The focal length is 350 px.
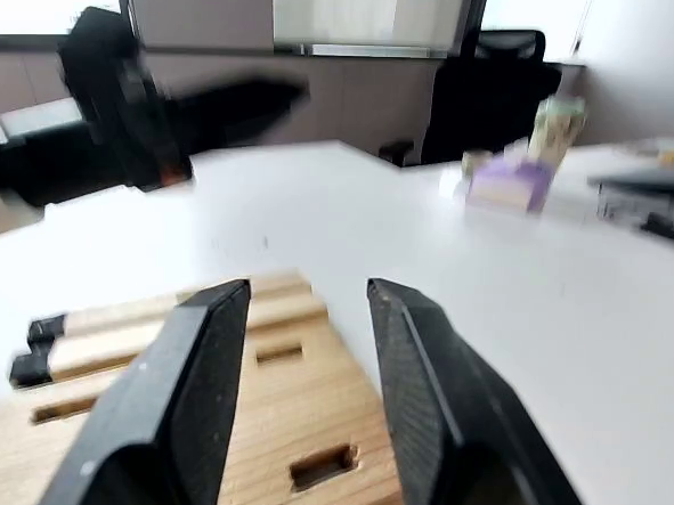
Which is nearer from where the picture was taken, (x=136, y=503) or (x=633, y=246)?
(x=136, y=503)

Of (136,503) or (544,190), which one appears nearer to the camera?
(136,503)

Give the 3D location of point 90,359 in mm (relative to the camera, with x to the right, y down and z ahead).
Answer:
(-183, 80, 246)

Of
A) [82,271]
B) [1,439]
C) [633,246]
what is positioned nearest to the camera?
[1,439]

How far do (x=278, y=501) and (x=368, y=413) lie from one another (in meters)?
0.07

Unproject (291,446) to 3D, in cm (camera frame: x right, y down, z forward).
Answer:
(-2.7, 11.5, 20.0)

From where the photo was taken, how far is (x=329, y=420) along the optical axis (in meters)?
0.21

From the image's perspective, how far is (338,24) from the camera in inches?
59.47

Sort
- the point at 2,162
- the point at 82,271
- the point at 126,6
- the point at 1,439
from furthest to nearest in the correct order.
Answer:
the point at 126,6 > the point at 82,271 > the point at 1,439 > the point at 2,162

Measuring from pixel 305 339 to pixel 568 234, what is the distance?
1.458 feet

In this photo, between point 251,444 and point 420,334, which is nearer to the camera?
point 420,334

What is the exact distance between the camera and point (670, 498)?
0.20m

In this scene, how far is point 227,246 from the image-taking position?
0.44m

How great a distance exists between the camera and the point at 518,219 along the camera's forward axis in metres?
0.56

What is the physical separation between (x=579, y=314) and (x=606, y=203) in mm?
384

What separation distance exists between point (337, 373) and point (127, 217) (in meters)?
0.42

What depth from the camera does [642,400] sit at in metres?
0.27

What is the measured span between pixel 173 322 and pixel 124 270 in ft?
1.22

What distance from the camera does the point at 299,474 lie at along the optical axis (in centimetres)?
18.8

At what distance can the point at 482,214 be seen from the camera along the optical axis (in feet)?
1.87

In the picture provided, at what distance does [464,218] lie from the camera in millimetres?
558

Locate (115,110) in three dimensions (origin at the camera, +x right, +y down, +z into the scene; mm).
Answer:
(-104, -67, 161)

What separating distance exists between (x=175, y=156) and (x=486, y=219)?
0.49 meters
